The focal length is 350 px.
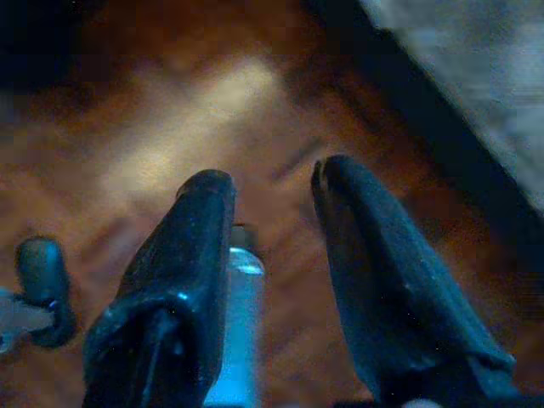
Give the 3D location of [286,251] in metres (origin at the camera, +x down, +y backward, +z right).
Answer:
(0.099, -0.686, 0.031)

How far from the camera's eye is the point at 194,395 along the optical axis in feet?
0.209

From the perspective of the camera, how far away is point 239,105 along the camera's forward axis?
2.126 feet

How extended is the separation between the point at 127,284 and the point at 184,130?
2.010ft

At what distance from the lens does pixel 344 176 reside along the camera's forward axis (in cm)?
8.2

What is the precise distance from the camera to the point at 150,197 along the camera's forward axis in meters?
0.645

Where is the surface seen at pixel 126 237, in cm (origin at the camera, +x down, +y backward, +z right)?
(6.8, -64.8, -27.5)

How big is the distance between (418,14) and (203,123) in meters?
0.393

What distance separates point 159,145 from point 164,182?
6.9cm

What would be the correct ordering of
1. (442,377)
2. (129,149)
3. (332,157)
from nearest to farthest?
(442,377) < (332,157) < (129,149)

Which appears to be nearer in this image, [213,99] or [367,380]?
[367,380]

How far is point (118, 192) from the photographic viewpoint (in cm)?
63.7

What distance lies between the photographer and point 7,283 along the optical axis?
0.640 meters

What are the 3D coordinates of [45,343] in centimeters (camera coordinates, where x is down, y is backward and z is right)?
(25.6, -61.3, -40.6)

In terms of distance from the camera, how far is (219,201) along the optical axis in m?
0.075

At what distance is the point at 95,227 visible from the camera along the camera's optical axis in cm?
64.0

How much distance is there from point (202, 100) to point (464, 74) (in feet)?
1.414

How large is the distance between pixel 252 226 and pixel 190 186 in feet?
1.955

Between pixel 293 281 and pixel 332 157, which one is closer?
pixel 332 157

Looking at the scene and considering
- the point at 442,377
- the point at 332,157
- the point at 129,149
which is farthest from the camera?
the point at 129,149

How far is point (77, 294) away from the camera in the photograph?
0.651 metres

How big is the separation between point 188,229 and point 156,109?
62.7cm

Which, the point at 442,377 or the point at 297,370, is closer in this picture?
the point at 442,377
